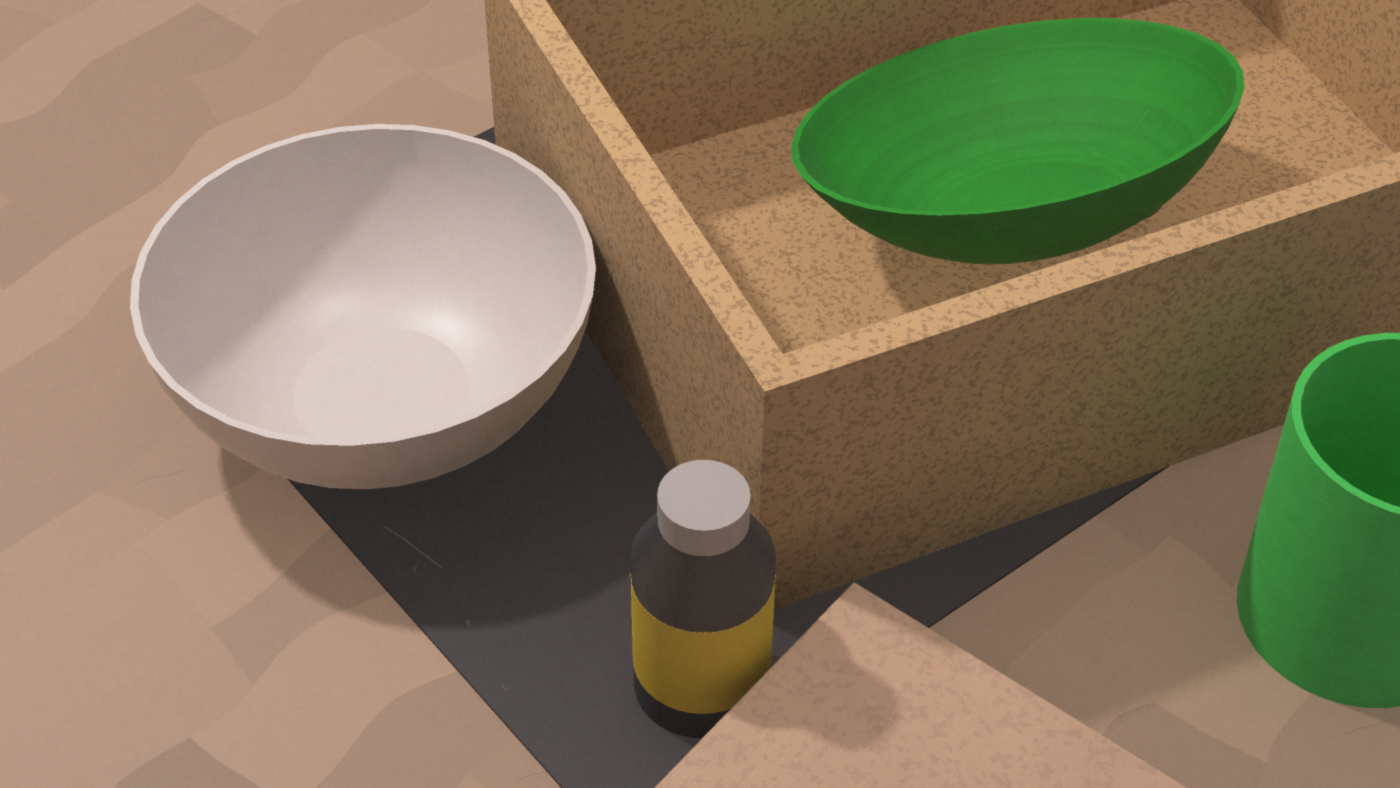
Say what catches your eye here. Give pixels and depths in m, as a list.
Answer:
- bowl (365, 302): 0.922 m

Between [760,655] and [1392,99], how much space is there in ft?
1.372

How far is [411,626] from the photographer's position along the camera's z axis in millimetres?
820

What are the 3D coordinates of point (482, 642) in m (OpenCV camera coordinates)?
(-0.079, 0.090, 0.813)

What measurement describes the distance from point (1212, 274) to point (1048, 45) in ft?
0.681

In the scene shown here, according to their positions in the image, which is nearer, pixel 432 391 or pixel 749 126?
pixel 432 391

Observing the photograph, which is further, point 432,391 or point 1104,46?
point 1104,46

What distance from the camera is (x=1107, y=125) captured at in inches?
37.50

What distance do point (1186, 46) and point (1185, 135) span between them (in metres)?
0.042

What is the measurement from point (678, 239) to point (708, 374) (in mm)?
48

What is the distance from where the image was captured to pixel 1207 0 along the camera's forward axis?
3.515 feet

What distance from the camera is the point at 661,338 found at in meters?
0.825

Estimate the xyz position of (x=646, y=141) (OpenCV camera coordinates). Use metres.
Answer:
(-0.023, -0.110, 0.986)

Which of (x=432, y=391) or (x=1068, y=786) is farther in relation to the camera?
(x=432, y=391)

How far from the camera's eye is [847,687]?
0.760 metres

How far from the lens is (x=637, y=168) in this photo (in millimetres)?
809

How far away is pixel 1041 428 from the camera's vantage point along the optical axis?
32.21 inches

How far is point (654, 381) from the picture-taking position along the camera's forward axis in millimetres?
851
